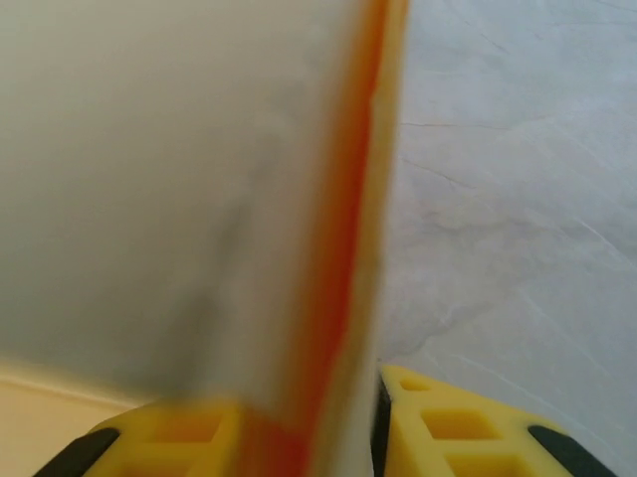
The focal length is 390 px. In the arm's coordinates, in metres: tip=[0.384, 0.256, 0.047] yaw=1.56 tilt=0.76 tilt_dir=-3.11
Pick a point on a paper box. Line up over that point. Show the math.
Paper box: pixel (179, 200)
Going straight down, the gripper lands at: (323, 381)
Offset right in the image ≈ -0.054 m
Offset up in the image ≈ 0.063 m
Image right, in the arm's axes = (cos(yaw), sin(yaw)) = (cos(1.56), sin(1.56)) = (0.011, 1.000)
Image up, in the arm's axes = (-sin(yaw), cos(yaw)) = (-1.000, 0.011)
Move = offset right × image right + offset up × image up = -0.054 × (0.011, 1.000) + 0.063 × (-1.000, 0.011) = (-0.064, -0.053) m
New position = tip + move = (0.384, 0.256) + (-0.064, -0.053) = (0.320, 0.203) m
Distance to move = √((-0.064)² + (-0.053)²) = 0.083 m
Lined up to begin with (within 0.02 m)? 0.083 ≥ 0.02, so no
